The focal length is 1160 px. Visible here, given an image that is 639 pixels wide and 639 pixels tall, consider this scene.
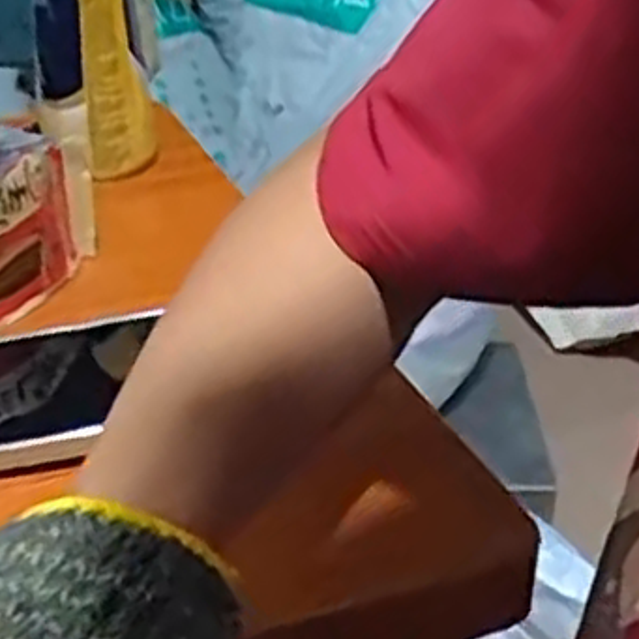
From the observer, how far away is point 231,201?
0.655 m

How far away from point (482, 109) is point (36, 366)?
0.302 metres

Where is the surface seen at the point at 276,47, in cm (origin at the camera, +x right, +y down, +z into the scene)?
(-4.6, -28.5, 122.1)

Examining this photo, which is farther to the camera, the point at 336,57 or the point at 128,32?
the point at 336,57

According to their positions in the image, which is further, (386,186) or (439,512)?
(439,512)

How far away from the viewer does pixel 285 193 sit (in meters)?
0.360

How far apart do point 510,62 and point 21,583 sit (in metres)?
0.167

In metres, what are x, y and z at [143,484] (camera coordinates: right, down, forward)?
(-0.039, 0.037, 0.258)

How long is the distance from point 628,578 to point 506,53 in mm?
130

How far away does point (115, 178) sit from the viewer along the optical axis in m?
0.651

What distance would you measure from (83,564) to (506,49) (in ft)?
0.528

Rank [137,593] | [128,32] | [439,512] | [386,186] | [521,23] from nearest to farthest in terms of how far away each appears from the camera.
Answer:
[137,593], [521,23], [386,186], [439,512], [128,32]

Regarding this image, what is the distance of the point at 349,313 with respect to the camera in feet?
1.088

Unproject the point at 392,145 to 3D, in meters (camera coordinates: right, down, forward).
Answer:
(0.020, -0.048, 0.322)

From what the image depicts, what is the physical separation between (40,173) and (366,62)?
59.2 cm

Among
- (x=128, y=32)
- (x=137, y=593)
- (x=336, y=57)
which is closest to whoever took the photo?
(x=137, y=593)

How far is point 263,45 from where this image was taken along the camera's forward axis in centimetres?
122.6

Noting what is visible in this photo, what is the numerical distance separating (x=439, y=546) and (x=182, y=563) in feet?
0.613

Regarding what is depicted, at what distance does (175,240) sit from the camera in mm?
605

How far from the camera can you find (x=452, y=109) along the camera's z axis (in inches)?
11.94

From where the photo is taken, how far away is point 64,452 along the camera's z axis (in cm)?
42.2

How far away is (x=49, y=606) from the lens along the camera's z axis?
20.9 centimetres
